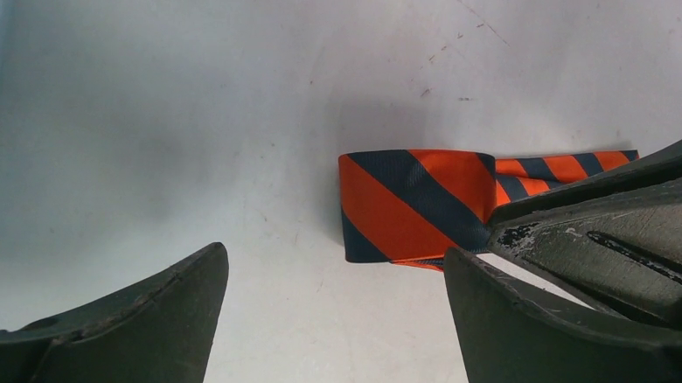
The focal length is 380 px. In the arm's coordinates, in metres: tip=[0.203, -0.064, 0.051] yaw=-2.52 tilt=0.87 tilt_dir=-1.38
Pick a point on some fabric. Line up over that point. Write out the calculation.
Fabric: pixel (421, 196)
Where the gripper would land: (290, 235)
Error right in the picture ~ 0.044 m
Error up in the picture ~ 0.022 m
Picture right, in the arm's axes = (cos(yaw), sin(yaw)) = (cos(-2.52), sin(-2.52)) = (-0.813, -0.582)
Picture up, in the arm's axes = (-sin(yaw), cos(yaw)) = (0.582, -0.813)
Move = error right * picture right + error up * picture up = 0.044 * (-0.813, -0.582) + 0.022 * (0.582, -0.813) = (-0.023, -0.043) m
Goal = tip + move = (0.203, -0.064) + (-0.023, -0.043) = (0.180, -0.107) m
Length of the move = sqrt((-0.023)**2 + (-0.043)**2) = 0.049 m
Lined up before the move (within 0.02 m)? 0.049 >= 0.02, so no
